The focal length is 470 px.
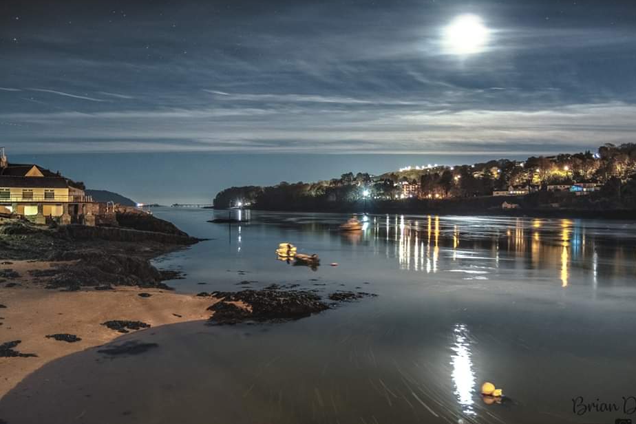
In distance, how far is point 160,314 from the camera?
1701 cm

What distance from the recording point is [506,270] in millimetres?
34206

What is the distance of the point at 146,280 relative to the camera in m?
24.8

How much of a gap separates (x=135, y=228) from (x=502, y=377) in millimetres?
54975

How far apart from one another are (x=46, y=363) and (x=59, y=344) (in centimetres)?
135

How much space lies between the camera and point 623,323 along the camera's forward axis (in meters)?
18.0

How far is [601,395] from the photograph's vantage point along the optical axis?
11.0 meters

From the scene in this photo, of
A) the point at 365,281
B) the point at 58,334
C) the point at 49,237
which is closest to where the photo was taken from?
the point at 58,334

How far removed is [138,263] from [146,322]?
10.8 metres

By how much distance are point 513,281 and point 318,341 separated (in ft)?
59.2

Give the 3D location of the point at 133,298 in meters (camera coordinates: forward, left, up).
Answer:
(18.58, 7.28, -3.42)

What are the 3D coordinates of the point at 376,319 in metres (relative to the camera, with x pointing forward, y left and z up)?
(18.49, -2.31, -4.26)

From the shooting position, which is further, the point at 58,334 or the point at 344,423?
the point at 58,334

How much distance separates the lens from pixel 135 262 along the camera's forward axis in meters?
26.0

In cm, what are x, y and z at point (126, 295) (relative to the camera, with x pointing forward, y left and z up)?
(1884, 763, -336)

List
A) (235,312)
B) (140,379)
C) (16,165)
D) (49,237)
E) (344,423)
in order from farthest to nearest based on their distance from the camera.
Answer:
(16,165) > (49,237) > (235,312) > (140,379) > (344,423)

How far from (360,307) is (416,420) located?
10.8 meters

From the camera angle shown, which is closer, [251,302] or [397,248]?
[251,302]

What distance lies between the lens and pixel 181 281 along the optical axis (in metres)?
27.6

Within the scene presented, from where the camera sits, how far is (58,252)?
26805 mm

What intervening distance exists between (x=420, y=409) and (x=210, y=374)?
528 centimetres

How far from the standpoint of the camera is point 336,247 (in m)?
53.8
